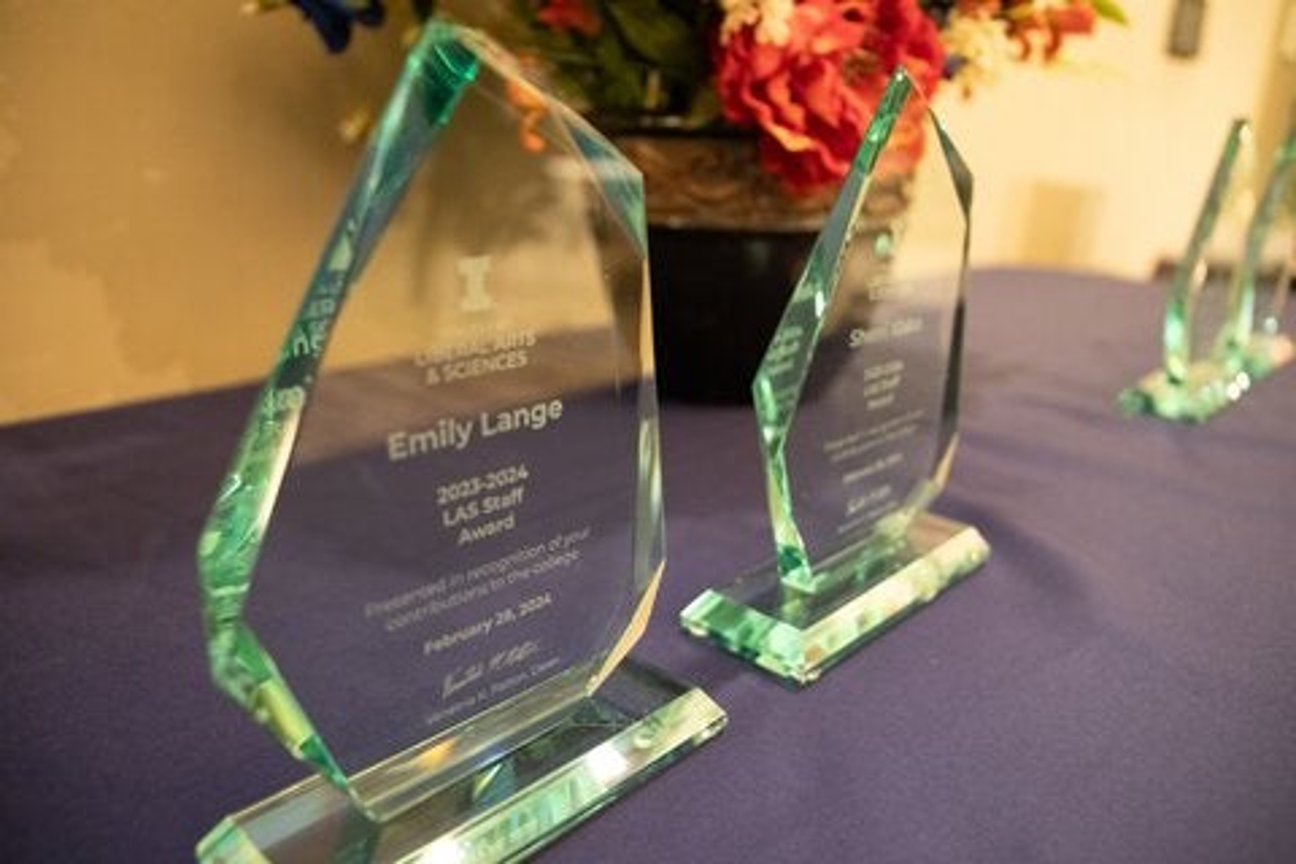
camera range to the award glass base at column 838, row 608 - 0.448 m.
d_depth(the flower vase at column 722, row 255, the point at column 490, row 606) - 0.257 m.
the point at column 287, row 85 to the award glass base at column 838, row 608 dist - 0.424 m.
range delta the point at column 287, row 85 minus the point at column 17, row 58 - 0.105 m.
the glass award at column 859, row 411-to-point at column 117, row 163 depth gap - 0.168 m.
estimated 3D distance, the glass award at column 859, row 411 to the flower vase at column 722, row 255 - 0.183 m.
